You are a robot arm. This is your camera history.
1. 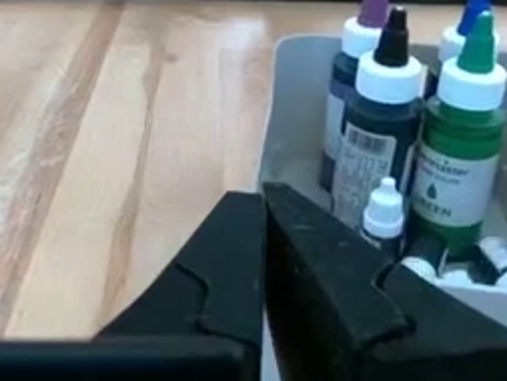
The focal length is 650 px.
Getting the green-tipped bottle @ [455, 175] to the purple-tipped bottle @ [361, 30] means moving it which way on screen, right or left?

left

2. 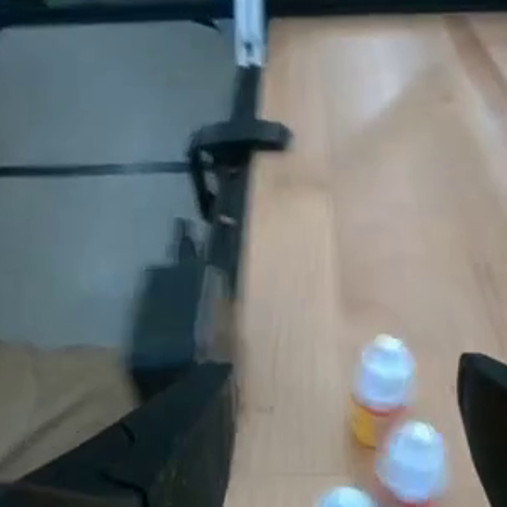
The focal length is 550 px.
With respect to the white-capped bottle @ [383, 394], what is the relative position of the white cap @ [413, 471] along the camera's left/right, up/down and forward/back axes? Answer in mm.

right 4, down 15 and back 25

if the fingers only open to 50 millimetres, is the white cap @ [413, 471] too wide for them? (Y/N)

N

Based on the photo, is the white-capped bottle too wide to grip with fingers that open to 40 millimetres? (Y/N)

N

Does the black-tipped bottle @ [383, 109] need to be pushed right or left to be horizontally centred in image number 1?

left

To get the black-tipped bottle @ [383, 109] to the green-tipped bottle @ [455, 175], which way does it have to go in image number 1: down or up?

down

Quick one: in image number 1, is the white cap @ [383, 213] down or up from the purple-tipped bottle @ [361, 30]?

down

